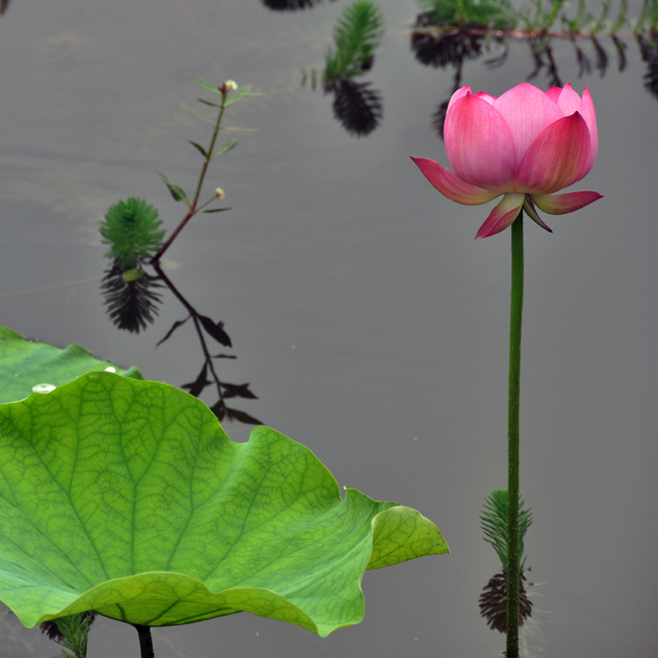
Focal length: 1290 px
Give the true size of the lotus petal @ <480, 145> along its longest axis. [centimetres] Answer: About 8.6 cm.
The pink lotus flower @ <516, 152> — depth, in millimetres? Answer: About 1000 mm.
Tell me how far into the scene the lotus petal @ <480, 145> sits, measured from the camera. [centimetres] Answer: About 100.3 cm.
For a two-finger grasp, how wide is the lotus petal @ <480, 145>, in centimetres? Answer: About 5.2 cm.
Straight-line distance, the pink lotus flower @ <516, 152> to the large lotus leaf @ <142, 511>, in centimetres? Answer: About 42.6 cm.
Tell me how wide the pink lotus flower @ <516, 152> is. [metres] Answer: About 0.140 m.
